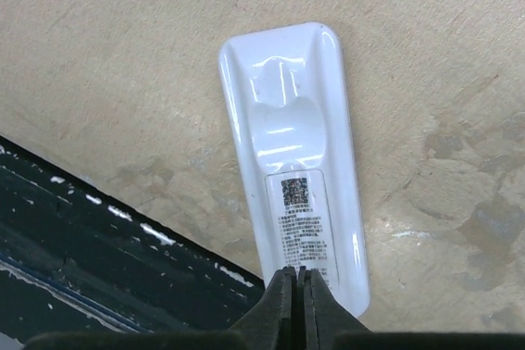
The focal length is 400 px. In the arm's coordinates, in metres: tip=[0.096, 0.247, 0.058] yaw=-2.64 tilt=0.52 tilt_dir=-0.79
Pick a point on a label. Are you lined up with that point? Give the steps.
Label: pixel (295, 187)
Where the gripper would land: (312, 234)
Gap right in the image ~ -0.007 m
Gap up in the image ~ 0.023 m
Image right, in the arm's axes = (cos(yaw), sin(yaw)) = (cos(-2.64), sin(-2.64)) = (-0.877, -0.481)
Image up, in the arm's axes = (-sin(yaw), cos(yaw)) = (0.481, -0.877)
Move = gap right * image right + gap up * image up = -0.007 * (-0.877, -0.481) + 0.023 * (0.481, -0.877) = (0.017, -0.017) m
Target = tip + move = (0.096, 0.247) + (0.017, -0.017) = (0.113, 0.230) m
Distance to move = sqrt(0.017**2 + (-0.017)**2) = 0.024 m
Lined up (within 0.02 m)? 0.024 >= 0.02, so no
